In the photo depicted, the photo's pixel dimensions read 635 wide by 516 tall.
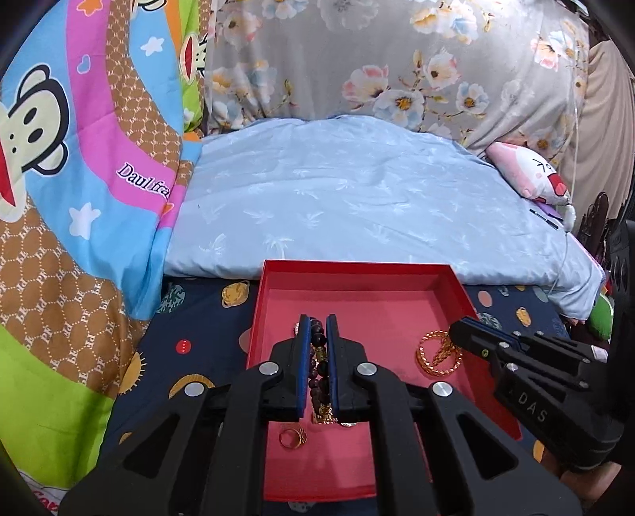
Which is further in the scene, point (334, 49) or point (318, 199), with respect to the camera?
point (334, 49)

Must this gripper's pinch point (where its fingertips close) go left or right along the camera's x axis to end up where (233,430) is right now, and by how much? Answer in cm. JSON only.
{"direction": "left", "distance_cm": 2.1}

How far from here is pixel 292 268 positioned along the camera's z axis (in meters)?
0.286

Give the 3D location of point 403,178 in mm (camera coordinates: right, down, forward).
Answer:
(216, -199, 562)

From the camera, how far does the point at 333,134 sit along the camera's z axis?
808 mm

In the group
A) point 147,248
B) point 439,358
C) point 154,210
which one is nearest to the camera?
point 439,358

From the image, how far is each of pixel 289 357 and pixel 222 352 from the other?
0.186m

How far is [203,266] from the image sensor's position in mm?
287

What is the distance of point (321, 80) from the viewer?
76.8 cm

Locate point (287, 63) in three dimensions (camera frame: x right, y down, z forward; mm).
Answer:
(-114, -739, 705)

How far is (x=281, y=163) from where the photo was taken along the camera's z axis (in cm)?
55.2

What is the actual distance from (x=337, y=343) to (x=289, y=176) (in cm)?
44.8

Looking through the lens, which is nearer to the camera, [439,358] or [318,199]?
[439,358]

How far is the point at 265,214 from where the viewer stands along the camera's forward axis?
37.4 centimetres

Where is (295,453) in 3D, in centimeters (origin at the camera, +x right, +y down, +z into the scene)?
(-1.9, 17.0, 16.2)

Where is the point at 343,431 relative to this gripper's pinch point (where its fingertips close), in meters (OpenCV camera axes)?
(0.023, 0.123, 0.051)

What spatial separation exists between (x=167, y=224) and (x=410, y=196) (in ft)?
1.514

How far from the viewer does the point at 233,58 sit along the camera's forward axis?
0.665 m

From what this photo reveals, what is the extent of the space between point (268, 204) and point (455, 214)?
1.234 feet

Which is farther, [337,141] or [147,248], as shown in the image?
[337,141]

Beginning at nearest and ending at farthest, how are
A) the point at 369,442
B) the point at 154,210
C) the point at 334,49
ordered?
the point at 369,442 → the point at 154,210 → the point at 334,49

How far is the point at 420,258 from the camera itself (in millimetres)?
326

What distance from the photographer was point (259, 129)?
0.768 metres

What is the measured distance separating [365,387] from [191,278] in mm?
313

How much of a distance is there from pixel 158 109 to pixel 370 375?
61.1 cm

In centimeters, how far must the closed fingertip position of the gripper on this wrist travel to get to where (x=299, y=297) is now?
17.0

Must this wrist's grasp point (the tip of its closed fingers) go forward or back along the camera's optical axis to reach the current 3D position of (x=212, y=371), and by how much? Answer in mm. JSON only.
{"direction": "forward", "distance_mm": 85}
